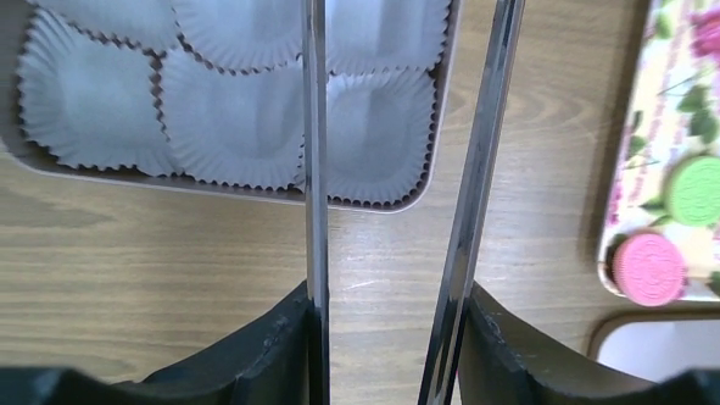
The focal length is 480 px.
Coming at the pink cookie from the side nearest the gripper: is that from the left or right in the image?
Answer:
Left
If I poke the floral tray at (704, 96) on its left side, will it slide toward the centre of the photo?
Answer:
No
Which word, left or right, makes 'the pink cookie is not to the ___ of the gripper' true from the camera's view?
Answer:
Left
